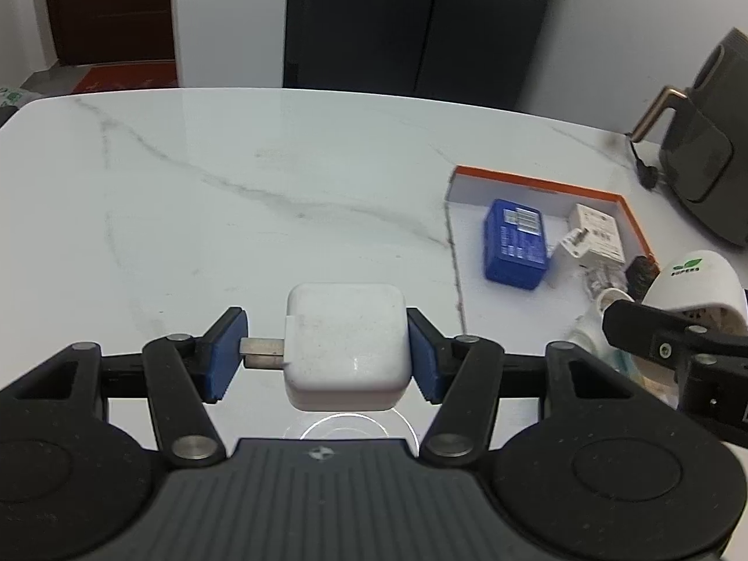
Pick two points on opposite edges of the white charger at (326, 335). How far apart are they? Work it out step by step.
Actual size ≈ 4.2 cm
Edges: (326, 283), (326, 412)
Apparent size = 412 − 283 = 129 px
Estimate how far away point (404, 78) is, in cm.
141.5
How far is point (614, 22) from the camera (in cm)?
95.1
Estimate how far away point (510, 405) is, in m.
0.303
